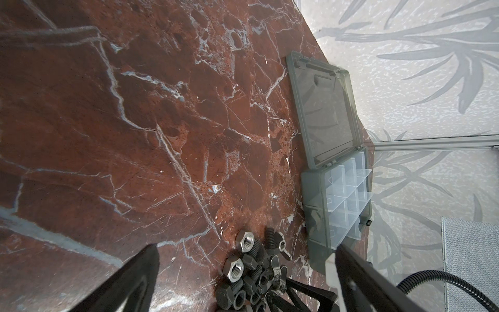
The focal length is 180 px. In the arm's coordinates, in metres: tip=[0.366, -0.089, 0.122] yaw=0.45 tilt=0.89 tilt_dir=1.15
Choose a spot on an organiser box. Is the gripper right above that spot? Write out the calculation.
Organiser box: at (328, 129)
Spot straight below the gripper: (169, 215)
Offset right in the image ≈ 0.366 m
Offset up in the image ≈ 0.130 m
Image right, in the arm's axes = (cos(yaw), sin(yaw)) = (cos(0.45), sin(0.45)) = (0.900, 0.435)
Image up, in the arm's axes = (-sin(yaw), cos(yaw)) = (-0.435, 0.900)
Move = offset right · image right + offset up · image up = 0.366 · (0.900, 0.435) + 0.130 · (-0.435, 0.900) = (0.273, 0.276) m
New position = tip + move = (0.366, -0.089) + (0.273, 0.276) = (0.639, 0.187) m
Length of the move = √(0.273² + 0.276²) = 0.388 m
Lined up (within 0.02 m)? 0.388 ≥ 0.02, so no
